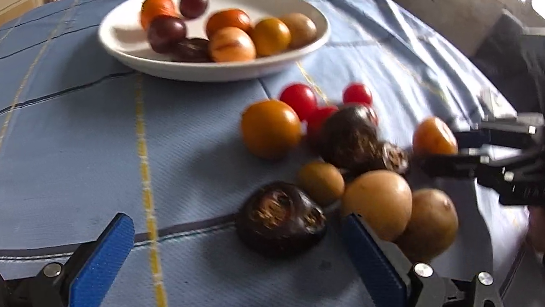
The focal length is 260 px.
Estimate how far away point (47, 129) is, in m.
0.183
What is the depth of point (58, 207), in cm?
14.0
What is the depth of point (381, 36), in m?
0.317
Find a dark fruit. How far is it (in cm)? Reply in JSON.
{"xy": [281, 219], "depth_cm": 12.5}
